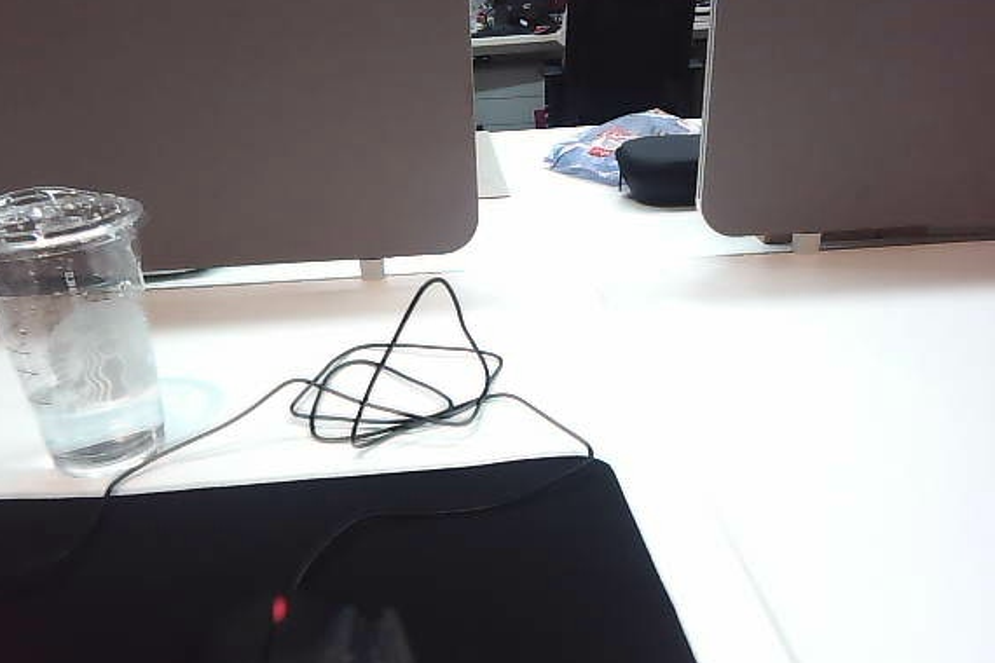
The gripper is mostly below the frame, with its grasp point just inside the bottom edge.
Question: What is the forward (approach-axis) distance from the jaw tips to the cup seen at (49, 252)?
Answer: 29.6 cm.

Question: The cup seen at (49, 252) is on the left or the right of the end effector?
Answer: Left.

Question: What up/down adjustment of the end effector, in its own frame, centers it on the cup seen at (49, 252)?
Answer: Down by 9.1 cm.

